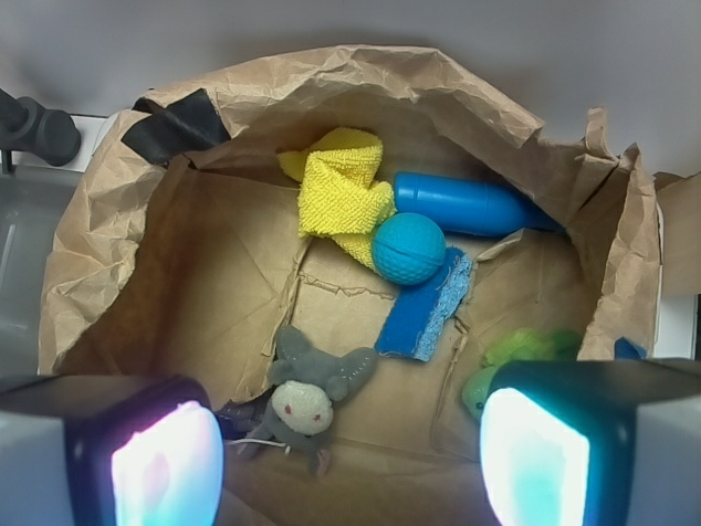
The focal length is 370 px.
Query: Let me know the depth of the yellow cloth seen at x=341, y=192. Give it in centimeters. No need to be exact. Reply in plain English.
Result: The yellow cloth seen at x=341, y=192 sits 19 cm from the camera.
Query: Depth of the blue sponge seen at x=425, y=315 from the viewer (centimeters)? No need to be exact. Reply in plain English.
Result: Measured from the camera, the blue sponge seen at x=425, y=315 is 20 cm away.
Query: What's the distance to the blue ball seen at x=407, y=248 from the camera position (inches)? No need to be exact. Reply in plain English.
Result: The distance from the camera to the blue ball seen at x=407, y=248 is 7 in.
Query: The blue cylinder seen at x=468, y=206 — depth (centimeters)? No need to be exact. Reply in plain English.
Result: The blue cylinder seen at x=468, y=206 appears at a camera distance of 22 cm.
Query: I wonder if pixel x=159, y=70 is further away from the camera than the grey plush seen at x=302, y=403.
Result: Yes
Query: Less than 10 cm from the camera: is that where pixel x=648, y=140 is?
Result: No
